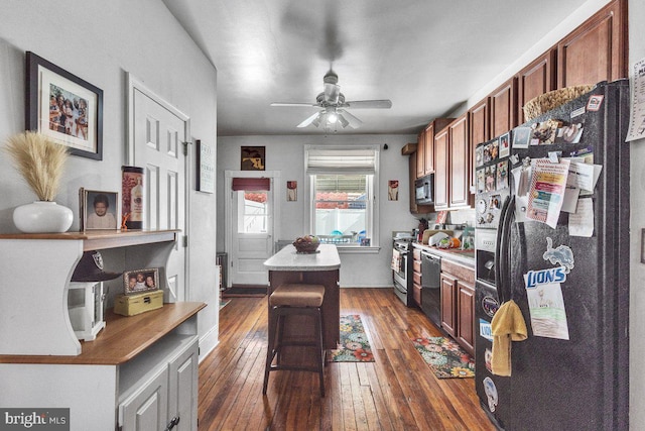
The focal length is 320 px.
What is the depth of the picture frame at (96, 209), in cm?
135.4
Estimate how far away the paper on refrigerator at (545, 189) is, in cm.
145.2
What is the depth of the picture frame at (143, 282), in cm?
151.0
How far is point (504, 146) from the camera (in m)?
1.823
